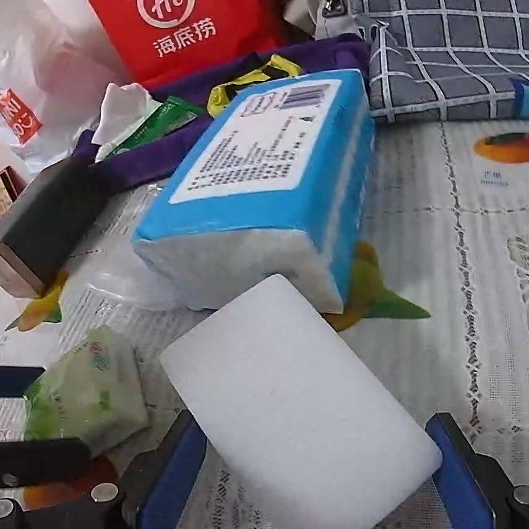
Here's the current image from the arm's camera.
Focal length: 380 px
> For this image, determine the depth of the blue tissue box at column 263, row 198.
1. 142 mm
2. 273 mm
1.
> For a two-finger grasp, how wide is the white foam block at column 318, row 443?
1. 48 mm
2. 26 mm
1.
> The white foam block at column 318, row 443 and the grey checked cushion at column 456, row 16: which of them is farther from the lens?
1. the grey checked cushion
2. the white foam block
1.
